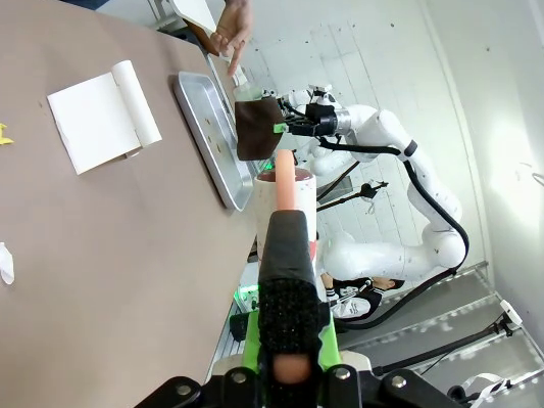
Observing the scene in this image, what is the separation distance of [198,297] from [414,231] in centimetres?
373.4

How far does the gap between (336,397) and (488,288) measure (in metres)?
4.35

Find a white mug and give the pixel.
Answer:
(285, 197)

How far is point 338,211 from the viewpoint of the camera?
153.31 inches

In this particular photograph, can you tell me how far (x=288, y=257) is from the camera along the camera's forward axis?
0.13 meters

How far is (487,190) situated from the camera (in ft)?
11.10

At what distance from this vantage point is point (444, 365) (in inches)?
113.11

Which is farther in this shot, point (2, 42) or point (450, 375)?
point (450, 375)

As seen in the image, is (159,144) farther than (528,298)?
No

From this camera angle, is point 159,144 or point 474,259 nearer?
point 159,144

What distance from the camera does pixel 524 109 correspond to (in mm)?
2196

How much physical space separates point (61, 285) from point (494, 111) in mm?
3283

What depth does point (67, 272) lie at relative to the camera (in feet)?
1.06

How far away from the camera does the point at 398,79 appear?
11.415 ft

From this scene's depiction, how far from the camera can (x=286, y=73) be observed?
3.63 meters

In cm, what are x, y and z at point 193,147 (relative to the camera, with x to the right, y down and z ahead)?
(-16.9, -12.2, 78.2)

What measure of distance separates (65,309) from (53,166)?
6.00 inches

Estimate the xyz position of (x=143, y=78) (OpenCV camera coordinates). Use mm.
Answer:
(-240, -237, 642)
